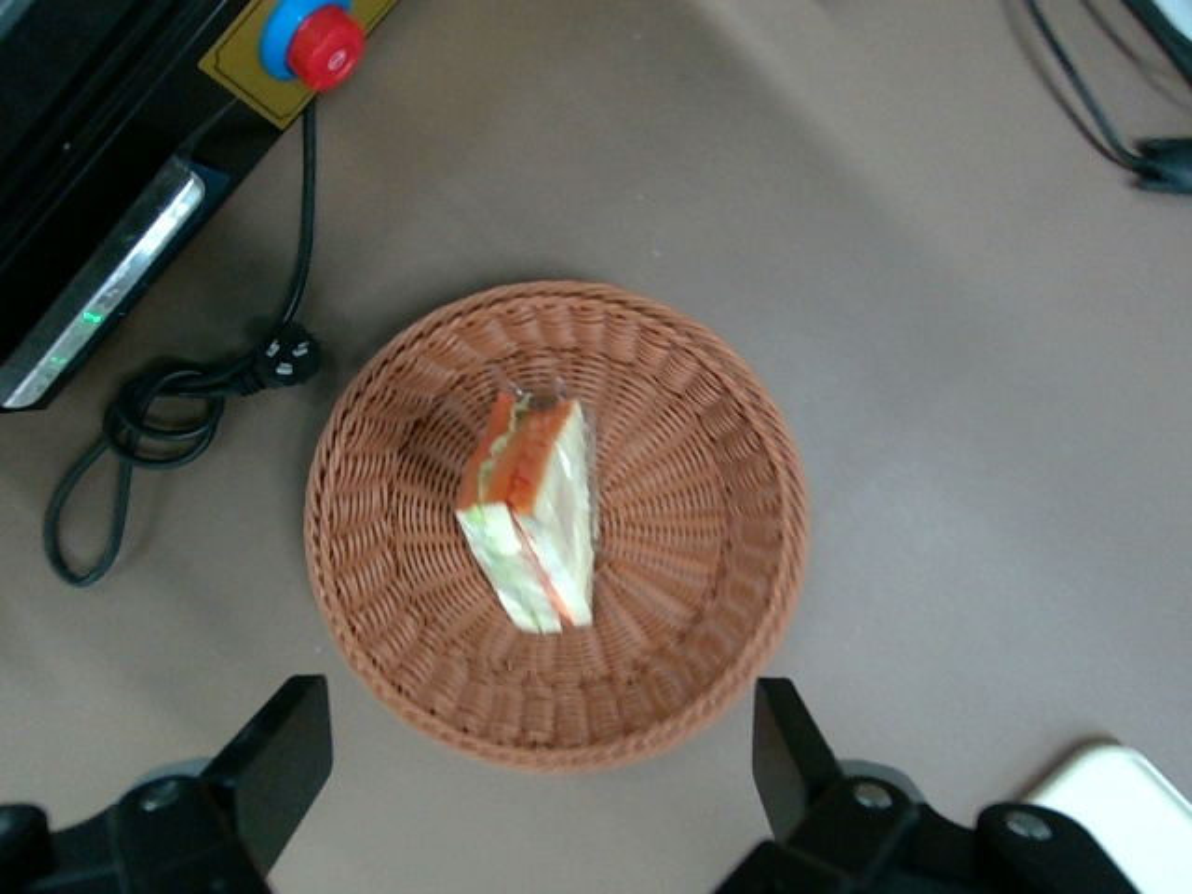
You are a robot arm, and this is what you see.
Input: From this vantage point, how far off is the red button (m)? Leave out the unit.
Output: 0.355
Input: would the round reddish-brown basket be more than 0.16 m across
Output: yes
